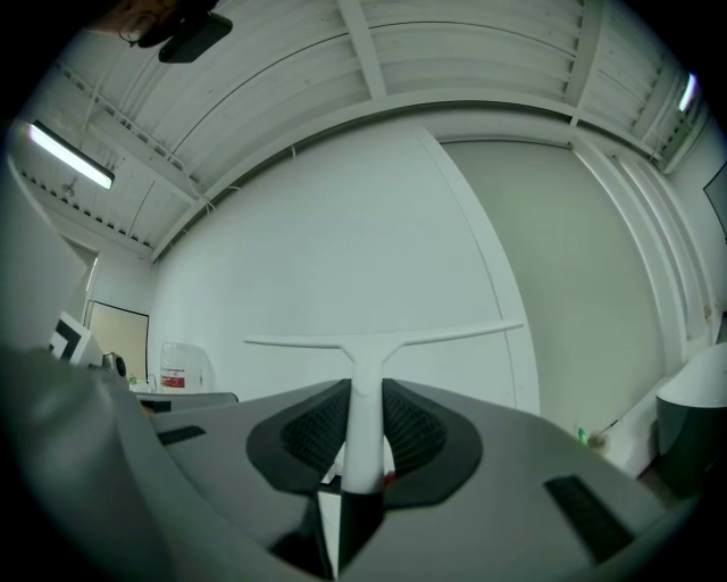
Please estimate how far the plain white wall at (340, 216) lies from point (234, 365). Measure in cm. A straight line from the plain white wall at (340, 216) to point (234, 365) would be 89.1 centimetres long.
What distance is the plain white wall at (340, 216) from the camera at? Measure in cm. In this image, the depth of the plain white wall at (340, 216) is roughly 74.3 centimetres.
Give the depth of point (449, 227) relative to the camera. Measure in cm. In camera coordinates, point (449, 227) has a depth of 58.6 centimetres.
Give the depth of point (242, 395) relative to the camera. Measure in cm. Along the camera's viewing axis, point (242, 395) is 63.6 centimetres out.
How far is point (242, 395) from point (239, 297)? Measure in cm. As the crow flies, point (242, 395) to point (239, 297) is 49.8 centimetres.
